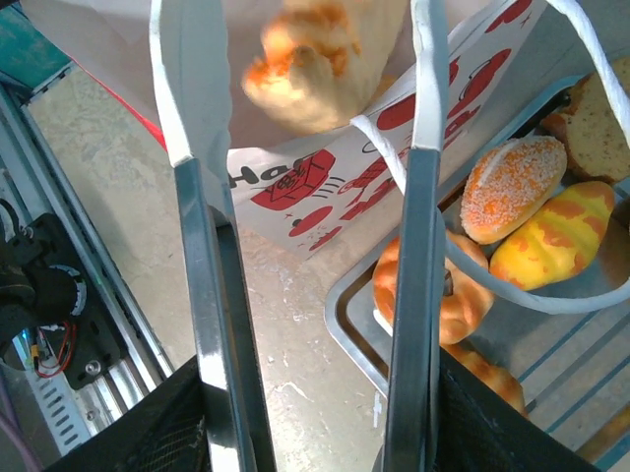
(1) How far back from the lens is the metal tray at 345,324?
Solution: 37.2 centimetres
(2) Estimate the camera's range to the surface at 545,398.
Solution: 33.2 centimetres
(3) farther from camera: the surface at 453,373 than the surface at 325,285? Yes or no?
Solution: no
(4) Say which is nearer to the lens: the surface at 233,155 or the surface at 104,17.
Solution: the surface at 233,155
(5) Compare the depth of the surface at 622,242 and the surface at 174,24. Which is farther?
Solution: the surface at 622,242
